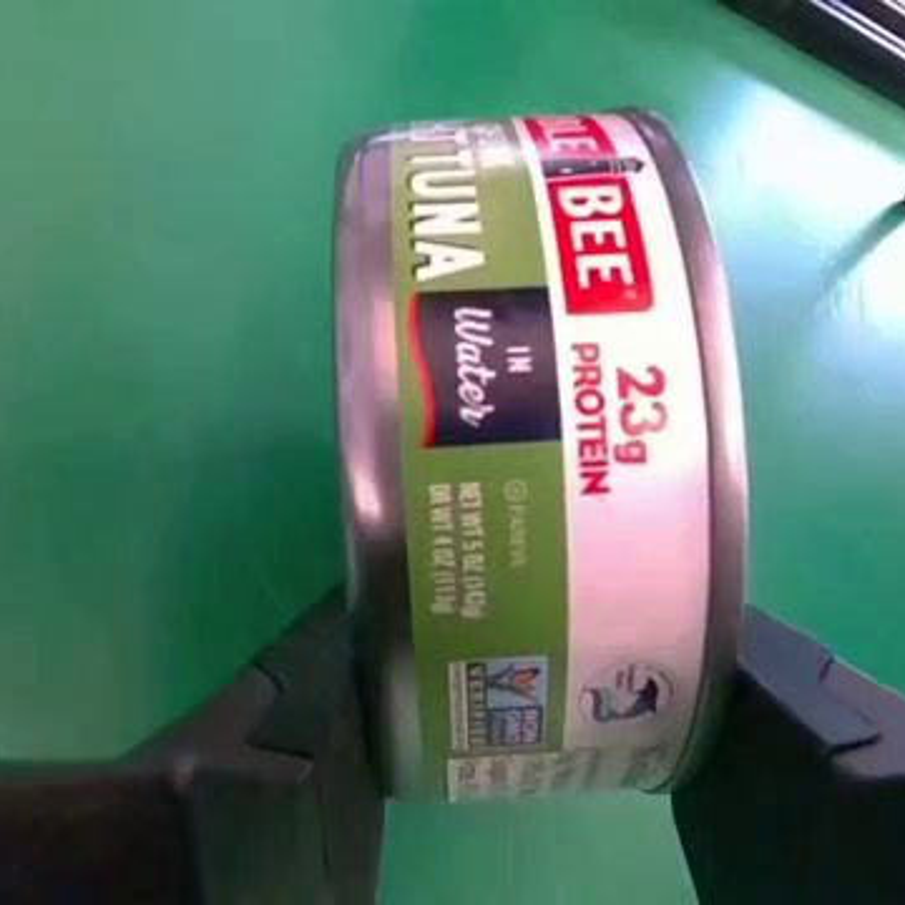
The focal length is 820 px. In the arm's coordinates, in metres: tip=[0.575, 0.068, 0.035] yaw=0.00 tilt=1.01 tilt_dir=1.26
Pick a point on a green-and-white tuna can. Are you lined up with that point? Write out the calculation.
Green-and-white tuna can: at (536, 428)
Going straight down, the gripper lands at: (415, 673)
Gap right in the picture ≈ -0.024 m (as if seen from straight overhead; perspective puts the point's pixel right of the landing spot)
Gap up in the picture ≈ -0.007 m (as if seen from straight overhead; perspective puts the point's pixel above the landing spot)
Picture right, in the arm's axes = (cos(yaw), sin(yaw)) = (cos(0.00), sin(0.00)) = (1.000, 0.000)
Picture up, in the arm's axes = (-sin(yaw), cos(yaw)) = (0.000, 1.000)
Move = gap right × picture right + gap up × picture up = -0.024 × (1.000, 0.000) + (-0.007) × (0.000, 1.000) = (-0.024, -0.007) m
Goal = tip + move = (0.575, 0.068) + (-0.024, -0.007) = (0.551, 0.061) m
Length of the move = √((-0.024)² + (-0.007)²) = 0.025 m
Lined up (within 0.02 m)? 0.025 ≥ 0.02, so no
